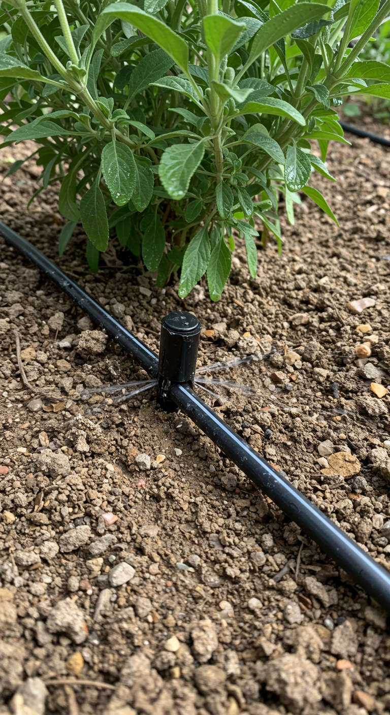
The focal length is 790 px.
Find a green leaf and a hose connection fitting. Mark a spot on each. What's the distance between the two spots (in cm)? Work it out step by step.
Green leaf: at (195, 262), depth ≈ 45.5 cm
Hose connection fitting: at (176, 354), depth ≈ 44.5 cm
Offset across the image ≈ 5.4 cm
Depth offset = 45.5 - 44.5 = 1.0 cm
Total distance = sqrt(offset across the image^2 + depth offset^2) = sqrt(5.4^2 + 1.0^2) = 5.5 cm
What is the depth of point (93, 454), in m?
0.443
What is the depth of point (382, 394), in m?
0.484
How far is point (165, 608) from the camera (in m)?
0.379
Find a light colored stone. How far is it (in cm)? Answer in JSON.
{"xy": [68, 620], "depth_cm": 36.4}
